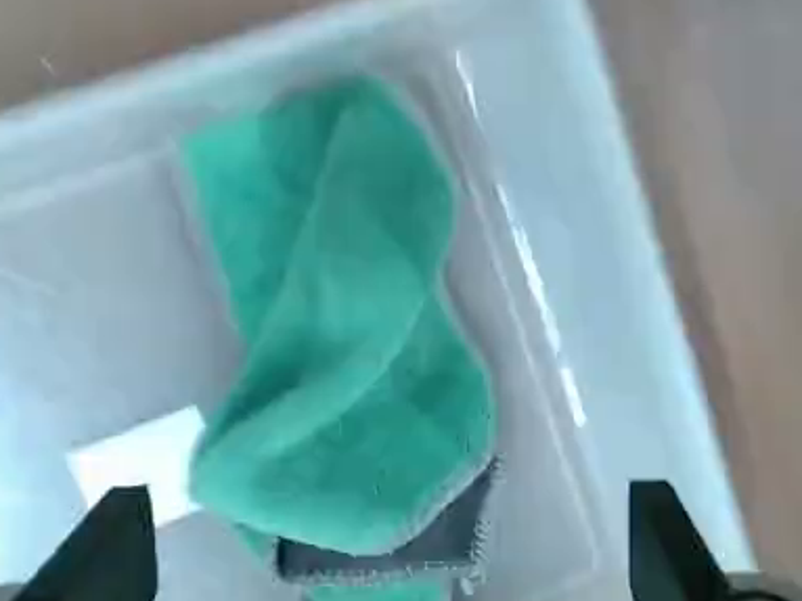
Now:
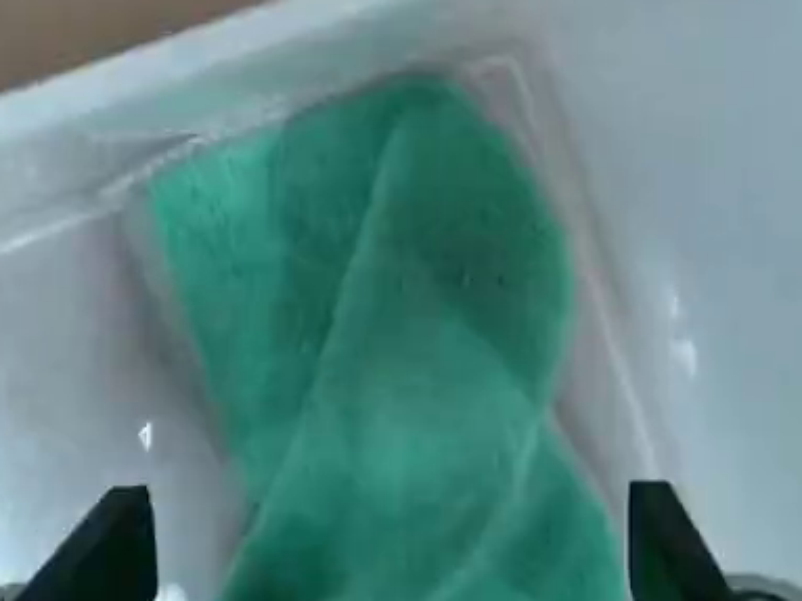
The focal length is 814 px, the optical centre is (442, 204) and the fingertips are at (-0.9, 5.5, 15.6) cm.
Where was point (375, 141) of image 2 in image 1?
[330, 118]
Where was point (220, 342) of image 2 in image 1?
[229, 246]
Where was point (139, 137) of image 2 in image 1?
[184, 112]
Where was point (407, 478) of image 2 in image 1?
[343, 324]
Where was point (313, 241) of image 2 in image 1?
[290, 181]
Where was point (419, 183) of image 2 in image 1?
[362, 146]
